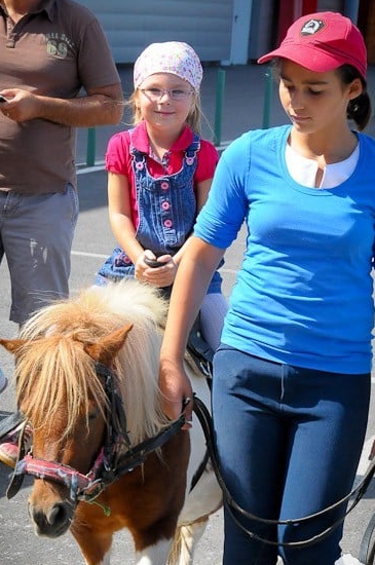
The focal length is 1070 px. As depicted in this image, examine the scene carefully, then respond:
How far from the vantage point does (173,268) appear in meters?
4.03

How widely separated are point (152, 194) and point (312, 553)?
174cm

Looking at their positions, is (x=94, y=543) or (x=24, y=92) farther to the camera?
(x=24, y=92)

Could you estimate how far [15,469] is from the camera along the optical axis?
3135 millimetres

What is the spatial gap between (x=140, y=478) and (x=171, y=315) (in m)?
0.57

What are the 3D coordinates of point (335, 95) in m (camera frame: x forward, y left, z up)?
(3.06, -0.42, 0.53)

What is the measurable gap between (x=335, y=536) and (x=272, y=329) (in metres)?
0.64

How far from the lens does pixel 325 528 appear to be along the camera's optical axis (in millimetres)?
3092

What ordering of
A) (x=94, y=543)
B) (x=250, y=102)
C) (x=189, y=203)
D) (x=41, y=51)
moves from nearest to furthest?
1. (x=94, y=543)
2. (x=189, y=203)
3. (x=41, y=51)
4. (x=250, y=102)

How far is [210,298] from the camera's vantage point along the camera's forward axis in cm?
426

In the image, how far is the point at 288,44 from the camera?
306 cm

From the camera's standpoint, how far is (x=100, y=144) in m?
17.1

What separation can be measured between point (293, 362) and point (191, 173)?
1437 millimetres

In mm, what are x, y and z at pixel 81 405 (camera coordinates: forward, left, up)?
(3085, 304, -353)

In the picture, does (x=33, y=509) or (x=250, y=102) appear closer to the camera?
(x=33, y=509)

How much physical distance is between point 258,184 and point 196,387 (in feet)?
3.55

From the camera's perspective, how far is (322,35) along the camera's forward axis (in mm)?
3025

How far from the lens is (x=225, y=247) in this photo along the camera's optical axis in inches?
129

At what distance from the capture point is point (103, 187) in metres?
13.4

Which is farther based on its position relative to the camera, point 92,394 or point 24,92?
point 24,92

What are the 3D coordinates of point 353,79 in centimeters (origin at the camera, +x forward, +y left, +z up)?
(312, -48, 59)

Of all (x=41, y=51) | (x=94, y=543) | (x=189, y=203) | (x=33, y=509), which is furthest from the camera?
(x=41, y=51)

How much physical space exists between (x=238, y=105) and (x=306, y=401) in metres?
21.1
